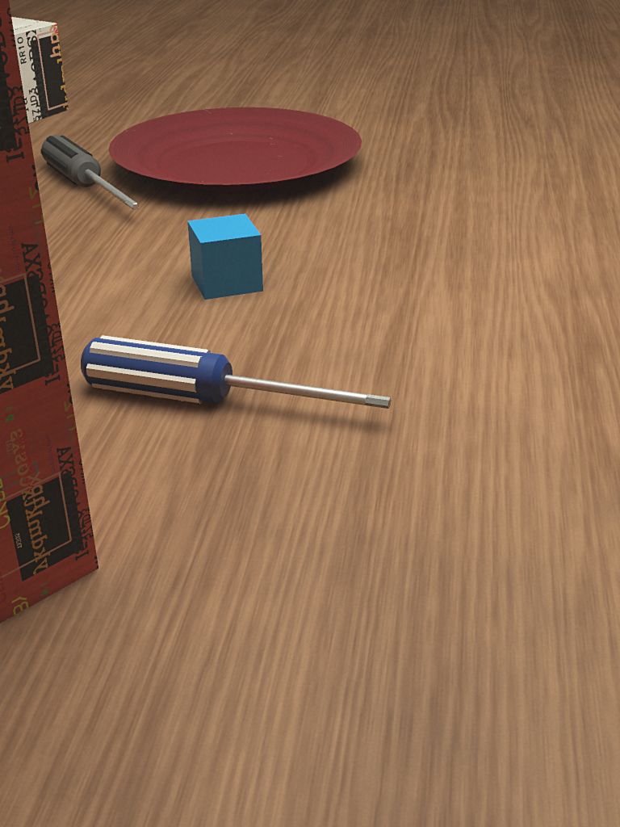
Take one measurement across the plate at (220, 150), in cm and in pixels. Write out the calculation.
Real size ≈ 16.9 cm
Opposite edges: (109, 150), (358, 150)
Apparent size = 358 - 109 = 249 px
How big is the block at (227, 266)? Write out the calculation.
Real size ≈ 4.3 cm
Opposite edges: (221, 216), (231, 295)
Apparent size = sqrt((231 - 221)^2 + (295 - 216)^2) = 80 px
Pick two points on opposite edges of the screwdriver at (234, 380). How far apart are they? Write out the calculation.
Real size ≈ 13.7 cm
Opposite edges: (81, 359), (390, 403)
Apparent size = sqrt((390 - 81)^2 + (403 - 359)^2) = 312 px
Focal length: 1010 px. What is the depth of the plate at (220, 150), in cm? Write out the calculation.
Distance = focal length * real size / apparent size = 1010 * 16.9 / 249 = 68.6 cm
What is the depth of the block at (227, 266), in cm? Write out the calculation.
Distance = focal length * real size / apparent size = 1010 * 4.3 / 80 = 54.3 cm
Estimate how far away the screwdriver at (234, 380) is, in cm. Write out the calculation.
Distance = focal length * real size / apparent size = 1010 * 13.7 / 312 = 44.3 cm
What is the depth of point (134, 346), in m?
0.442
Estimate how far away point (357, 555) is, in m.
0.356
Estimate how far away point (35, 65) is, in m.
0.794
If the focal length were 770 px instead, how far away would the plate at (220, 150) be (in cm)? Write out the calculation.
Distance = focal length * real size / apparent size = 770 * 16.9 / 249 = 52.3 cm
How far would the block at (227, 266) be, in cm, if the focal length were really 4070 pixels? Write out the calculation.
Distance = focal length * real size / apparent size = 4070 * 4.3 / 80 = 218.8 cm
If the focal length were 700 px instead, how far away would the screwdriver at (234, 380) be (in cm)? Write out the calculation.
Distance = focal length * real size / apparent size = 700 * 13.7 / 312 = 30.7 cm
